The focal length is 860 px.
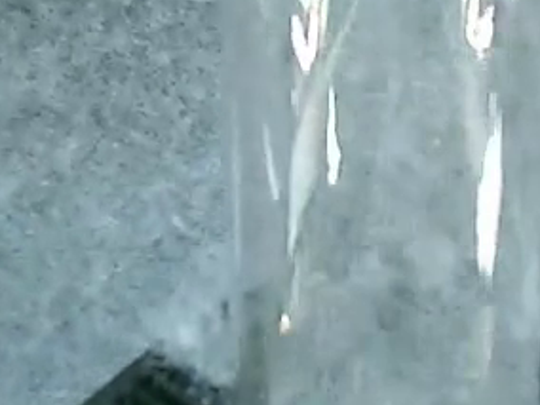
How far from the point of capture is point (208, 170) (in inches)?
7.01

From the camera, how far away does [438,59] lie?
0.493 feet

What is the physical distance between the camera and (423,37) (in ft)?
0.49

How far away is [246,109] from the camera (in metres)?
0.17

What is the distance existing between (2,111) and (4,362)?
5.4 centimetres

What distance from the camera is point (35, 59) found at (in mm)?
180

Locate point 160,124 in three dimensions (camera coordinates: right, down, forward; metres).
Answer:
(-0.022, -0.016, 0.178)

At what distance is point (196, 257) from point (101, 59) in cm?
4.5

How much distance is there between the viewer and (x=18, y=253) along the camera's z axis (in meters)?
0.19

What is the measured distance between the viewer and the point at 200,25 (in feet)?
0.57

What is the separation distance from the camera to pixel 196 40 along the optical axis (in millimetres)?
175

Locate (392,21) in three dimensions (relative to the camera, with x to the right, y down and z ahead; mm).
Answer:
(22, -32, 150)

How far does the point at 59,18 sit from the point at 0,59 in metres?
0.01

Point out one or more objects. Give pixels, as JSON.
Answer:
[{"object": "clear bottle", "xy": [404, 206]}]
